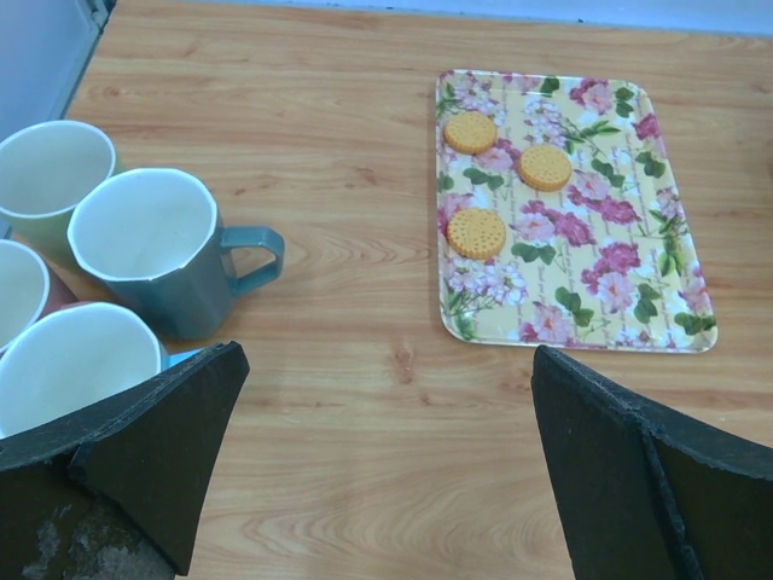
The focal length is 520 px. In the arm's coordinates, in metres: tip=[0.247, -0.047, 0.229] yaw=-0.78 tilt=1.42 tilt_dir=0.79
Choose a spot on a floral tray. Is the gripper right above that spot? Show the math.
Floral tray: pixel (592, 283)
Going straight down, the gripper lands at: (372, 493)
Gap right in the image ≈ 0.173 m
Gap up in the image ≈ 0.163 m
Image right, in the arm's axes = (cos(yaw), sin(yaw)) = (cos(-0.78), sin(-0.78)) = (0.711, -0.703)
Image up, in the arm's axes = (-sin(yaw), cos(yaw)) = (0.703, 0.711)
Move = gap right × image right + gap up × image up = 0.173 × (0.711, -0.703) + 0.163 × (0.703, 0.711) = (0.238, -0.006) m
New position = tip + move = (0.247, -0.047) + (0.238, -0.006) = (0.485, -0.053) m
Distance to move = √(0.238² + (-0.006)²) = 0.238 m
Lined up (within 0.02 m)? 0.238 ≥ 0.02, so no
